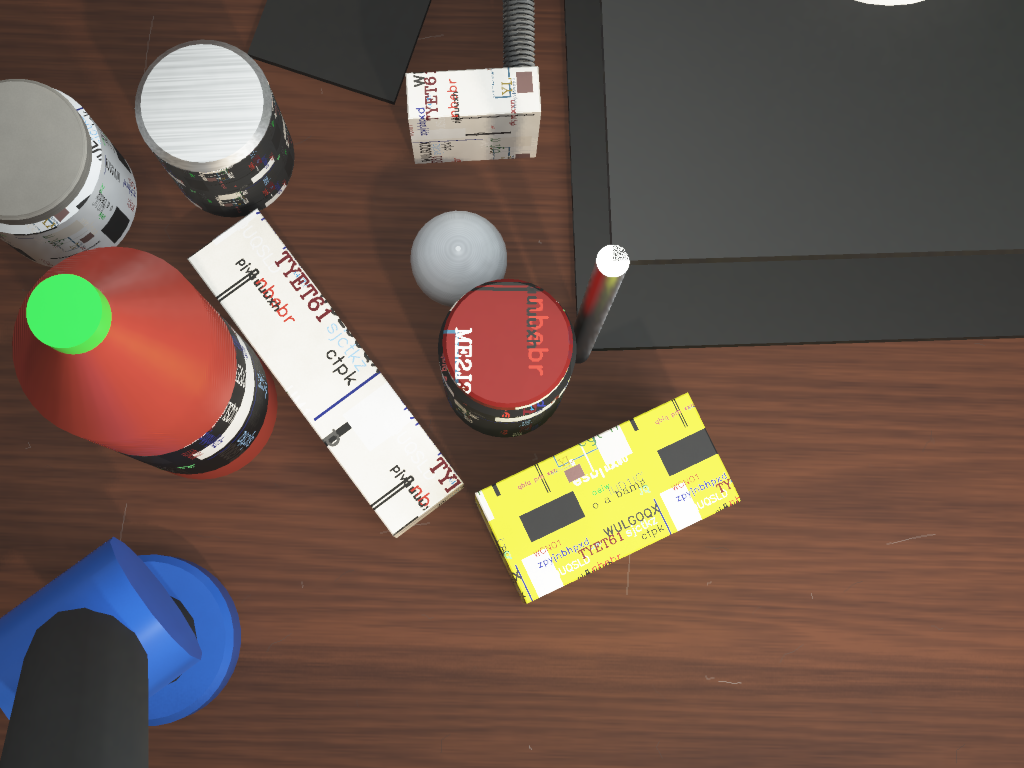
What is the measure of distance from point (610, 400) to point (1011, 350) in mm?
245

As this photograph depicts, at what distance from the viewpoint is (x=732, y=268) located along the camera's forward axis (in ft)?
3.064

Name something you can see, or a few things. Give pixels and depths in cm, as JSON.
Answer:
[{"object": "ball", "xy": [457, 255], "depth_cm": 88.5}, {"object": "jar", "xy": [506, 357], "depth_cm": 80.2}]

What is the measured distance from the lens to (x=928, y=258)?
0.937 metres

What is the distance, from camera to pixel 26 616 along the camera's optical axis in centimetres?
72.2

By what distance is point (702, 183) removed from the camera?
688 millimetres

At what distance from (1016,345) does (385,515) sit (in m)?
0.393

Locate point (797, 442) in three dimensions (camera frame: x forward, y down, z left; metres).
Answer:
(0.931, 0.035, -0.171)

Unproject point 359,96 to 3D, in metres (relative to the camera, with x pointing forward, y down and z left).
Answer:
(0.955, -0.176, 0.093)

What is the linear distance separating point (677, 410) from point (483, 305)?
0.410 feet

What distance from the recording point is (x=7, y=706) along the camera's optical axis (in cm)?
70.5

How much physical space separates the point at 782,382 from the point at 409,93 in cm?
28.1

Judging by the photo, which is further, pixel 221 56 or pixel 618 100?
pixel 221 56

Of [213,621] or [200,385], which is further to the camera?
[213,621]

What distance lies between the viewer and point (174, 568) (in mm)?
879

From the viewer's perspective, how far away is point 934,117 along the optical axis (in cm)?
69.4

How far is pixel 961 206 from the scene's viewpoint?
68.9cm

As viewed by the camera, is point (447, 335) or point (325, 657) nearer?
point (447, 335)
